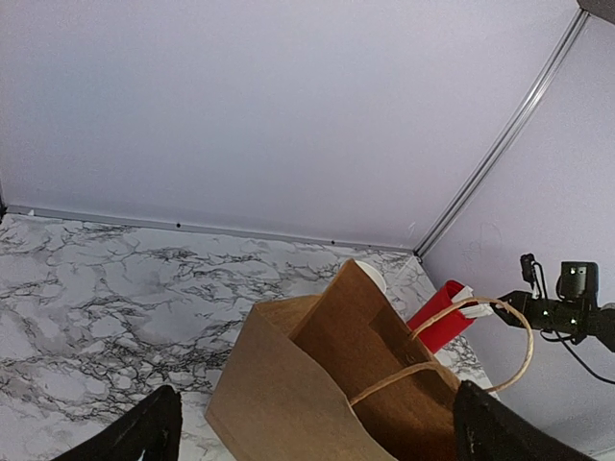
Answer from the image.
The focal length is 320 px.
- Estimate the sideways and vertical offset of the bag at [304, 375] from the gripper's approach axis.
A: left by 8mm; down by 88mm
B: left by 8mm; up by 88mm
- A
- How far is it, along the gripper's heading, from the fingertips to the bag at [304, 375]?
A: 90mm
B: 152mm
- A
